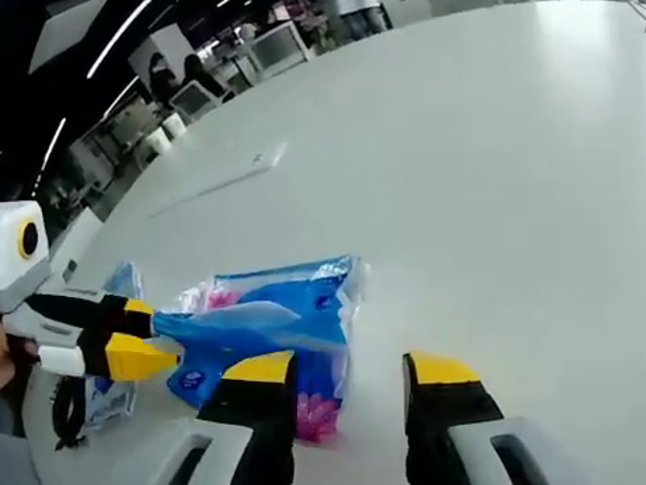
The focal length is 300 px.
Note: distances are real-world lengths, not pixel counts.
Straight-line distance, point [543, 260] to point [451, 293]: five centimetres.
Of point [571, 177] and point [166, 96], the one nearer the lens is point [571, 177].
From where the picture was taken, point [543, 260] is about twelve centimetres away.
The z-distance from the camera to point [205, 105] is two hundred fifty-two centimetres.
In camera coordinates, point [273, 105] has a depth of fifty-four centimetres.
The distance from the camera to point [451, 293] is fourteen centimetres.
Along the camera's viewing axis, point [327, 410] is twelve centimetres out.
